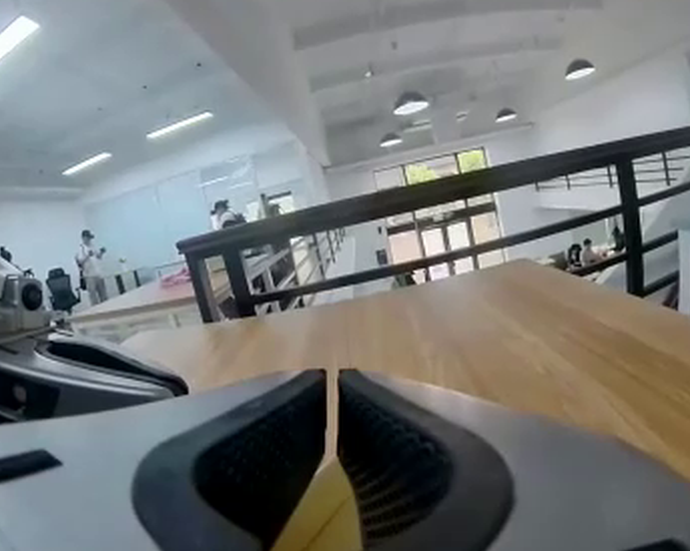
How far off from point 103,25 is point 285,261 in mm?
3370

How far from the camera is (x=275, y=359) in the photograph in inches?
21.76

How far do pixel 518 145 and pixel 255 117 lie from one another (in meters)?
5.959

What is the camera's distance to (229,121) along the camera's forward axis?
15.443 ft

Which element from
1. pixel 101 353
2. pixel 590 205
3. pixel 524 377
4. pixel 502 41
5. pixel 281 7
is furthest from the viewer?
pixel 590 205

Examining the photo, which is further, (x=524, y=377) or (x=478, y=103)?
(x=478, y=103)

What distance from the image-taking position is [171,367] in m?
0.585

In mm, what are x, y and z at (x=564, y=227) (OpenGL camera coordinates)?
(748, 139, -893)

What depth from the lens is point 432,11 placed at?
3.241 meters

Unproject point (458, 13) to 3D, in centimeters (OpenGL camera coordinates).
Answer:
(171.7, 374.4, -323.6)

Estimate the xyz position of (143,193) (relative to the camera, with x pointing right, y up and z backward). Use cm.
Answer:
(-395.0, 148.9, -506.4)

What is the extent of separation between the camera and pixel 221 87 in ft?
13.430

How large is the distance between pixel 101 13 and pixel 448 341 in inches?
161.13

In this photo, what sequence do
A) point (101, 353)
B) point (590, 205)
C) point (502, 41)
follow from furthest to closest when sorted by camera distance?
1. point (590, 205)
2. point (502, 41)
3. point (101, 353)

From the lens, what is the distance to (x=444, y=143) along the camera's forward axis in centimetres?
626.4

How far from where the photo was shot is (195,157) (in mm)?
5085

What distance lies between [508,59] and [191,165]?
259.37 inches

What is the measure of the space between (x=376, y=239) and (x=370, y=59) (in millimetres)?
4238

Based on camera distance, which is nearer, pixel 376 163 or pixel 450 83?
pixel 450 83

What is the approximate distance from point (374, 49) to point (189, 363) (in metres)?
5.176

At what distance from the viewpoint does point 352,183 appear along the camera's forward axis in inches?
274.98

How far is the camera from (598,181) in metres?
4.977

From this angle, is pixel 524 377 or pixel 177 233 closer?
pixel 524 377
